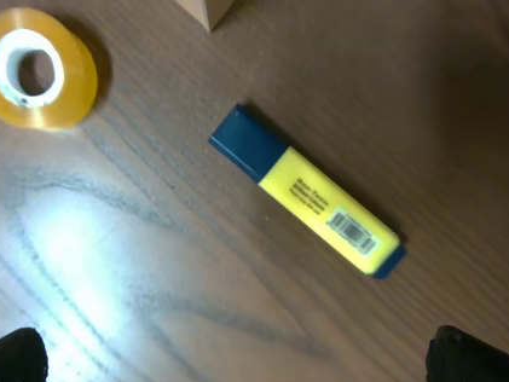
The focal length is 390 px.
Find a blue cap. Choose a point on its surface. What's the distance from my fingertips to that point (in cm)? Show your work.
Where the fingertips would meet: pixel (232, 360), depth ≈ 9.5 cm
Blue cap: pixel (254, 149), depth ≈ 19.2 cm
Ahead = object depth − fingertip depth = 19.2 − 9.5 = 9.7 cm
Right of the fingertips ≈ 1.0 cm
Down from the fingertips ≈ -6.7 cm
Total distance = √(ahead² + right² + down²) = √(9.7² + 1.0² + (-6.7)²) = 11.8 cm
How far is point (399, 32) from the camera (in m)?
0.20
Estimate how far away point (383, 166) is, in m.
0.21
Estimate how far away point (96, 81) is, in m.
0.20
